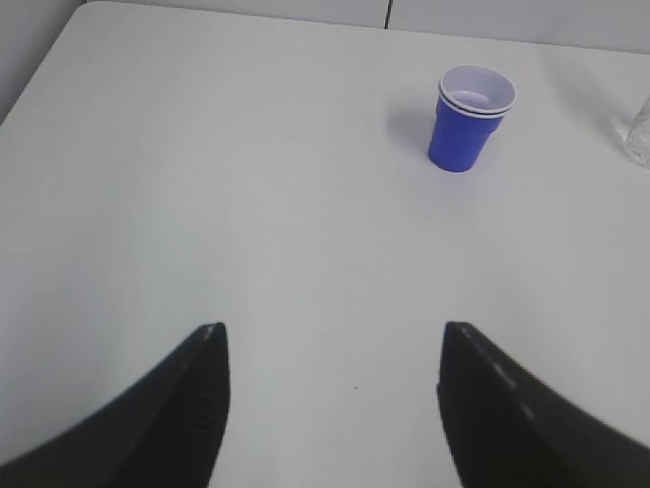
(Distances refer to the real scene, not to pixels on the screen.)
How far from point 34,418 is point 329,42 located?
0.519 m

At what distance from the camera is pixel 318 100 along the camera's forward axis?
1.875ft

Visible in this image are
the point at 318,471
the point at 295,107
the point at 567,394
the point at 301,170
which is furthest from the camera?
the point at 295,107

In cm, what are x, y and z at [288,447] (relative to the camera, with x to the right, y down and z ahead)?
(-2.4, 14.8, 33.9)

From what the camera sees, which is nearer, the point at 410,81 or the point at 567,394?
the point at 567,394

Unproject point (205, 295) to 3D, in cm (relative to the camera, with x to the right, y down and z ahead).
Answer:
(-9.6, 5.5, 40.3)

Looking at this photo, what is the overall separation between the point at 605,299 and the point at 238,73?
1.469 ft

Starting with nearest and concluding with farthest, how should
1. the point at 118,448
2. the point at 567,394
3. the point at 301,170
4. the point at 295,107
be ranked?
the point at 118,448, the point at 567,394, the point at 301,170, the point at 295,107

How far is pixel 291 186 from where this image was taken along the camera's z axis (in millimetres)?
485

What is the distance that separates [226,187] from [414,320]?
0.699 feet

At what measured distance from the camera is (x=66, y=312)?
383 millimetres

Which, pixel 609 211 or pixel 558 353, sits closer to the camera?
pixel 558 353

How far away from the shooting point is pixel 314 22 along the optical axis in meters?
0.670

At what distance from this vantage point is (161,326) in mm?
382

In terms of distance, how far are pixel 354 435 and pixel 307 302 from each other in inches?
4.25

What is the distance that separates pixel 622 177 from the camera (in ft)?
1.779

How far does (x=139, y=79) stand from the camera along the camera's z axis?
0.561 meters

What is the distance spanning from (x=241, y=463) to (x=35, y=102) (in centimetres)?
42.0

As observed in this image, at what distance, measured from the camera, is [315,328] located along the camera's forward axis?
39.4 centimetres

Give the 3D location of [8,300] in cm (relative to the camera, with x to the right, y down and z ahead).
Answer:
(-24.1, 5.6, 38.4)

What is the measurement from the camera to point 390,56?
2.100 ft

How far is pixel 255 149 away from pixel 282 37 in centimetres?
21.0

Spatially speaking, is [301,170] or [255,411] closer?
[255,411]
